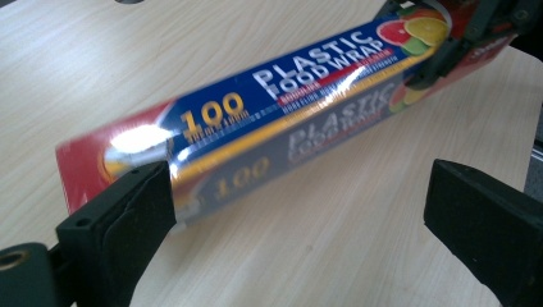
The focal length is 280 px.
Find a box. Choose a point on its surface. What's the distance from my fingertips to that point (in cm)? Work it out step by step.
Where the fingertips would meet: pixel (295, 172), depth: about 11.4 cm
Box: pixel (235, 132), depth: about 14.7 cm
Forward = object depth - fingertip depth = 14.7 - 11.4 = 3.3 cm
Right of the fingertips: about -2.9 cm
Down from the fingertips: about -1.9 cm
Total distance = sqrt(forward^2 + right^2 + down^2) = sqrt(3.3^2 + (-2.9)^2 + (-1.9)^2) = 4.8 cm
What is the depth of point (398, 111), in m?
0.22
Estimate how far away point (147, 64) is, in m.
0.31
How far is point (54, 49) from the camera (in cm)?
30.3
